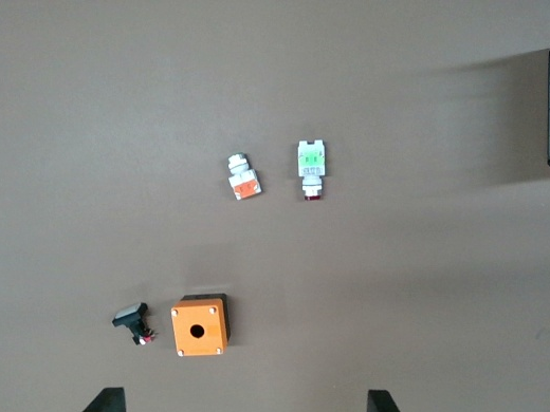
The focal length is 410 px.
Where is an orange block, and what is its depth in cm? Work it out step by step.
Location: (199, 316)
Edge pixels: (173, 327), (227, 323)
Size in pixels = √((227 − 173)² + (327 − 323)²) = 54 px
Real size ≈ 8.0 cm
Depth = focal length × real size ÷ size in pixels = 410 × 8.0 ÷ 54 = 60.7 cm
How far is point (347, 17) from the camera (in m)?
0.558
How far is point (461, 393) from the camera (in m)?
0.661
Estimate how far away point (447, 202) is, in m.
0.600
